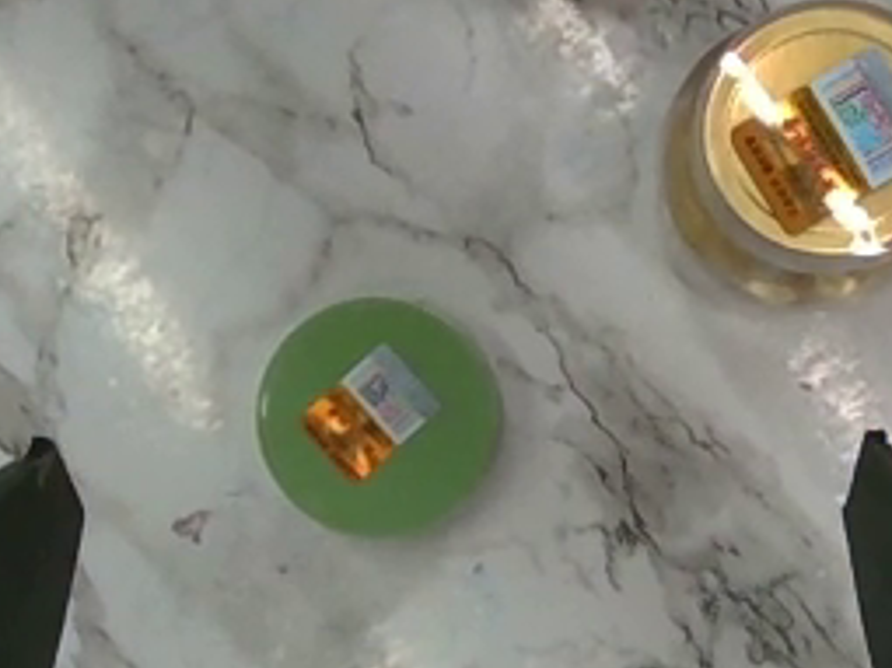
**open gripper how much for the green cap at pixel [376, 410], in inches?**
About 2.0 inches.

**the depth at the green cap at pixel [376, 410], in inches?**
Around 11.1 inches.

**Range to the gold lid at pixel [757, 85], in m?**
Its depth is about 0.201 metres.

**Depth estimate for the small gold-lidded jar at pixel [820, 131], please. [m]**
Roughly 0.199 metres.

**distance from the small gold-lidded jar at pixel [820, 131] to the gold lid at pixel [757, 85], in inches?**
Around 0.5 inches.

